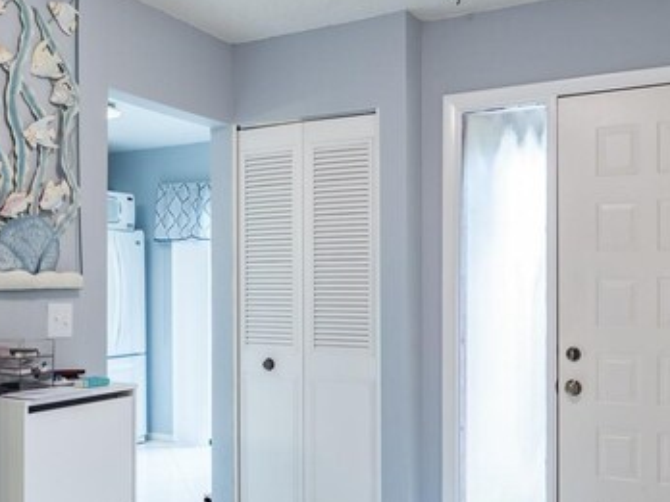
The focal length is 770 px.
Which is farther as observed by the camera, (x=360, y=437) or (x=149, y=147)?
(x=149, y=147)

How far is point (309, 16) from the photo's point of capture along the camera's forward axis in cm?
351

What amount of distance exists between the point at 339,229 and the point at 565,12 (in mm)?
1311

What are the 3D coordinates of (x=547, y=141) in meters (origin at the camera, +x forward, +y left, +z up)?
(3.30, -0.89, 0.45)

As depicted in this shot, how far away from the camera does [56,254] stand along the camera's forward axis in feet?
9.07

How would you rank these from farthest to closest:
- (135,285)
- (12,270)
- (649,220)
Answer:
(135,285) > (649,220) > (12,270)

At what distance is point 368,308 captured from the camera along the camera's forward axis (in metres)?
3.47

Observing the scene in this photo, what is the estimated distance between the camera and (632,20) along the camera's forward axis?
3.17 metres

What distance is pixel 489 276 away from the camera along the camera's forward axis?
134 inches

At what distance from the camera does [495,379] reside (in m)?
3.37

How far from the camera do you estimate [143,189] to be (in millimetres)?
6730

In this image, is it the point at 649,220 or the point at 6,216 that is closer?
the point at 6,216

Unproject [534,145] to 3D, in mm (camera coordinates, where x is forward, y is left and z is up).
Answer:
(3368, -852, 449)

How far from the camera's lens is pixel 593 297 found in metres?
3.15

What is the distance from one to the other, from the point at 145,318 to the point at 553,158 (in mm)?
4282

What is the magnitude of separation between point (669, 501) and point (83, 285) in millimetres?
2406

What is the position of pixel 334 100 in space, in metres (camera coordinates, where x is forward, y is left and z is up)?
(3.58, 0.01, 0.68)

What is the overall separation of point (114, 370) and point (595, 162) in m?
4.35

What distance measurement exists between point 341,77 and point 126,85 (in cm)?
97

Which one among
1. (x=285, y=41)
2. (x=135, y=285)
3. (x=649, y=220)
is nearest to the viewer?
(x=649, y=220)

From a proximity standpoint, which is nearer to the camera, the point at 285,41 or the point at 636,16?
the point at 636,16

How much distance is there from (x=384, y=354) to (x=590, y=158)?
1.18 metres

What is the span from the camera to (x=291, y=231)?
3.67 meters
